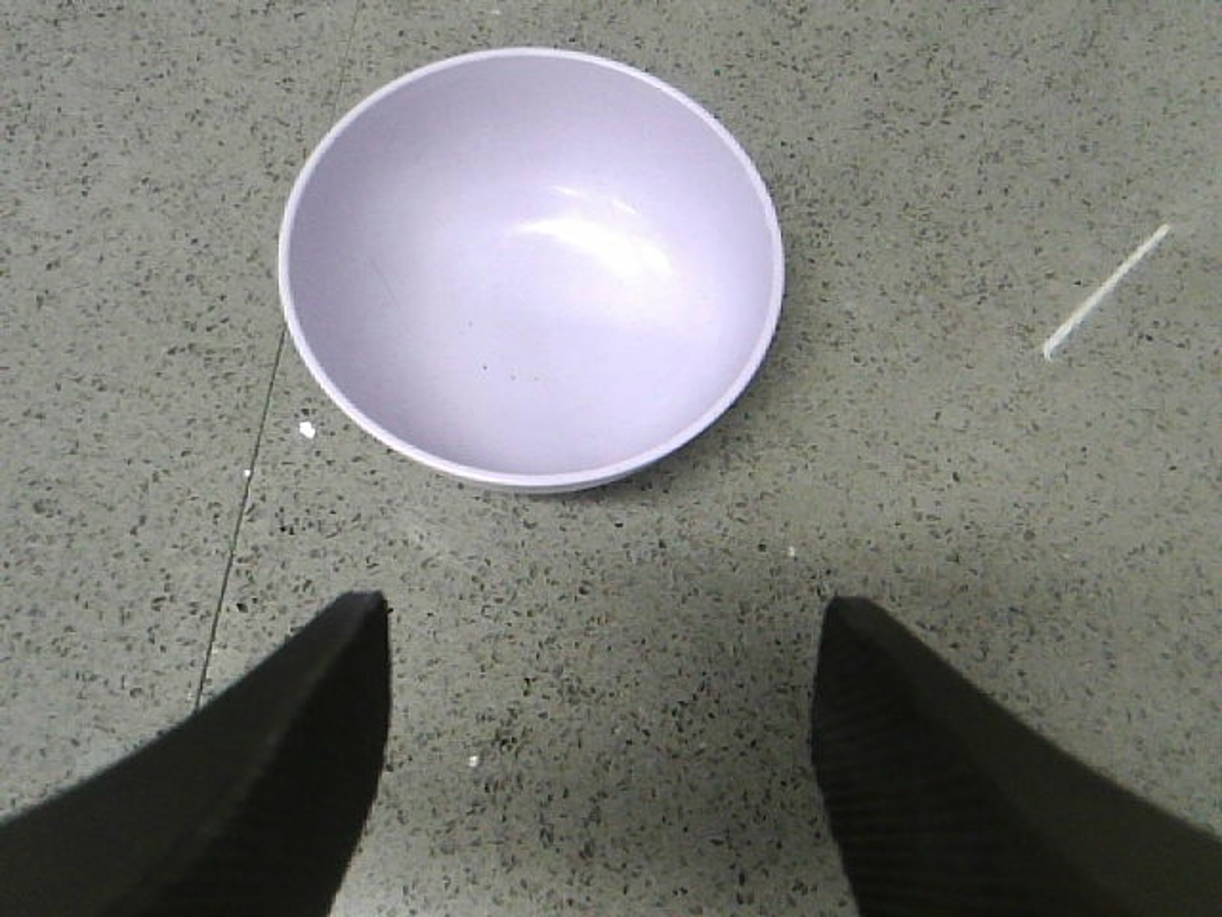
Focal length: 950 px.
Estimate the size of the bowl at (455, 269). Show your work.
Physical size ≈ 13.1 cm
Opposite edges: (279, 269), (781, 269)
Size in pixels = 781 - 279 = 502 px
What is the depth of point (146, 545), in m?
0.272
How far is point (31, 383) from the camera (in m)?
0.288
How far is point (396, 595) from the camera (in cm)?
27.2
